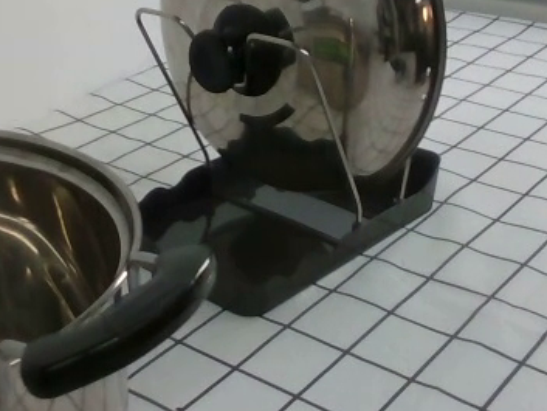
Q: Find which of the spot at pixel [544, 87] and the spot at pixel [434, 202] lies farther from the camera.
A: The spot at pixel [544, 87]
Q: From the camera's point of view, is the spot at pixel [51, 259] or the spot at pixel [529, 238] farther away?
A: The spot at pixel [529, 238]
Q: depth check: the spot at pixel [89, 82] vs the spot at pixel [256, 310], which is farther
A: The spot at pixel [89, 82]
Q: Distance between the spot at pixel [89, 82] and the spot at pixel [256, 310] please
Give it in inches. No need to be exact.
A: 15 inches
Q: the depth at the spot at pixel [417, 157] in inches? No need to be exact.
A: 26 inches
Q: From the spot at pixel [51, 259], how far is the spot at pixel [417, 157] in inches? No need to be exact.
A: 12 inches
